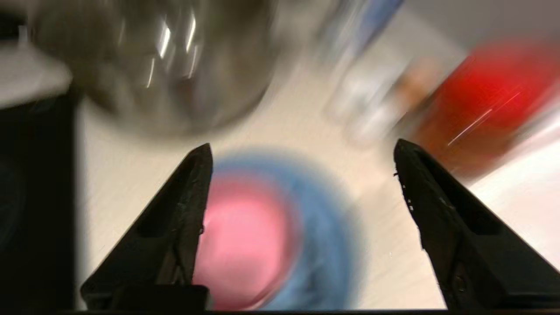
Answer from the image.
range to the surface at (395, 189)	303 millimeters
